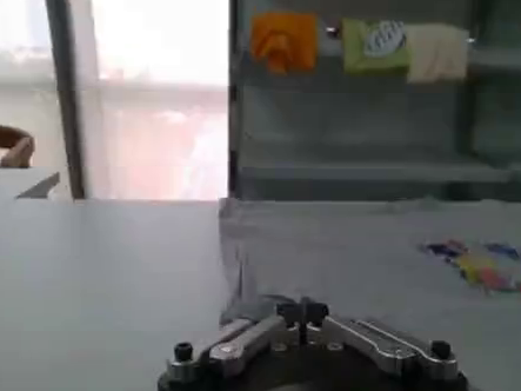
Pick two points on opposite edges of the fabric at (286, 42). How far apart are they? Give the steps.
Physical span ≈ 18.3 cm
Edges: (251, 42), (316, 42)
Apparent span = 316 - 251 = 65 px
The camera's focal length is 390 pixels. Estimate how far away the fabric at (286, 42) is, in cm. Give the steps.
Distance = focal length × physical span / apparent span = 390 × 18.3 / 65 = 109.8 cm
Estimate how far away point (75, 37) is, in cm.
155.5
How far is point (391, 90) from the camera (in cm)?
151.2
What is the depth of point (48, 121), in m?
1.657
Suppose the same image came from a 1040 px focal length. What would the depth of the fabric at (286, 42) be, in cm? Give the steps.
Distance = focal length × physical span / apparent span = 1040 × 18.3 / 65 = 292.8 cm
